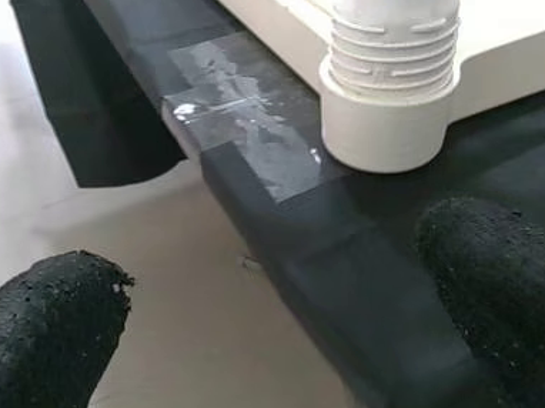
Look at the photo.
[request] Estimate the distance from the camera to pixel (x=411, y=32). Tell me briefly.
[reply] I'd say 198 mm.
[request] camera distance: pixel (x=487, y=325) less than pixel (x=433, y=97)?
[reply] yes
[request] Distance of pixel (x=276, y=76) from the lens? Tell me briefly.
[reply] Roughly 314 mm.
[request] How far into the scene is pixel (x=290, y=277), counting from the camera? Tell me briefly.
[reply] Looks like 209 mm.
[request] What is the distance between the camera and pixel (x=447, y=90)? Tell me briefly.
[reply] Estimated at 219 mm.
[request] Could you tell me how far apart pixel (x=447, y=90) and pixel (x=487, y=325) really are? Tell me briefly.
[reply] My estimate is 152 mm.
